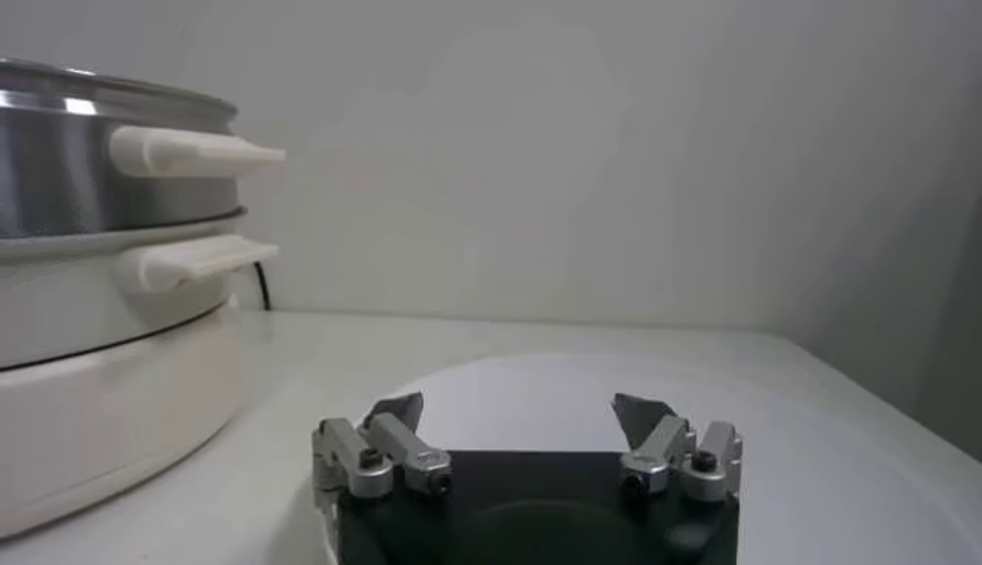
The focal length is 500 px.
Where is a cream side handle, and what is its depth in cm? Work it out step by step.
Position in the image: (192, 155)
Edge pixels: (109, 150), (283, 159)
Span in pixels = √((283 - 109)² + (159 - 150)²) = 174 px
Physical span ≈ 9.1 cm
Depth = focal length × physical span / span in pixels = 500 × 9.1 / 174 = 26.1 cm
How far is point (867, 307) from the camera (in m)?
0.584
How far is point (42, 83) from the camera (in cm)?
21.8
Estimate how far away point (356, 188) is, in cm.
59.2
